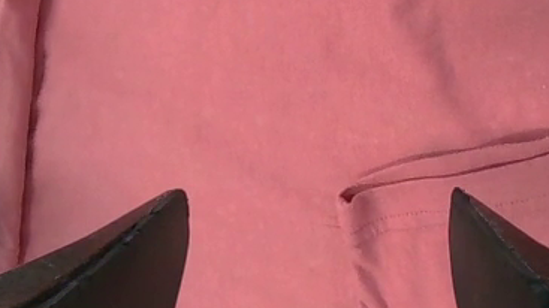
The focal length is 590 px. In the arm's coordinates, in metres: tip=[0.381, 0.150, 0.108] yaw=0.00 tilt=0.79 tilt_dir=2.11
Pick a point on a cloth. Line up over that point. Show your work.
Cloth: pixel (316, 5)
Where the gripper would land: (433, 134)
Error right in the picture ~ -0.050 m
Error up in the picture ~ 0.049 m
Picture right, in the arm's axes = (cos(yaw), sin(yaw)) = (cos(0.00), sin(0.00)) = (1.000, 0.000)
Picture up, in the arm's axes = (-sin(yaw), cos(yaw)) = (0.000, 1.000)
Move = error right * picture right + error up * picture up = -0.050 * (1.000, 0.000) + 0.049 * (0.000, 1.000) = (-0.050, 0.049) m
New position = tip + move = (0.381, 0.150) + (-0.050, 0.049) = (0.331, 0.199) m
Distance to move = sqrt((-0.050)**2 + 0.049**2) = 0.070 m
Already lined up (within 0.02 m)? 0.070 >= 0.02, so no
